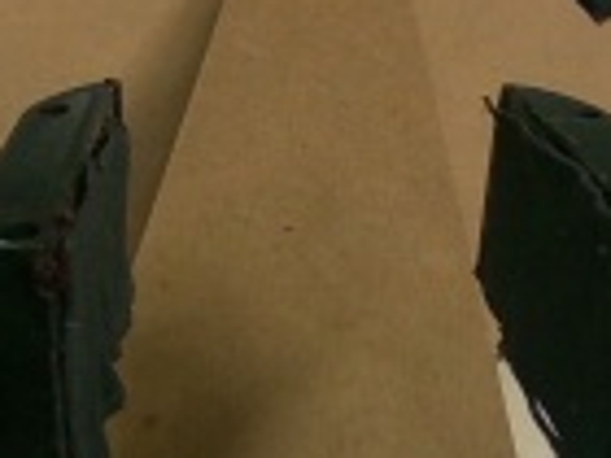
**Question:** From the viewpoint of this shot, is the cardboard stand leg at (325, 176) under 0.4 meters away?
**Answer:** yep

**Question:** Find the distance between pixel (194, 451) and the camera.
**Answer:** 0.167 meters

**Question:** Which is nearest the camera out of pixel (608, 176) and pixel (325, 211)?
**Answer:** pixel (608, 176)

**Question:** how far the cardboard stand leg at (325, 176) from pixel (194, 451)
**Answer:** 0.062 meters

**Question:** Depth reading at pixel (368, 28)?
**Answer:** 0.224 meters

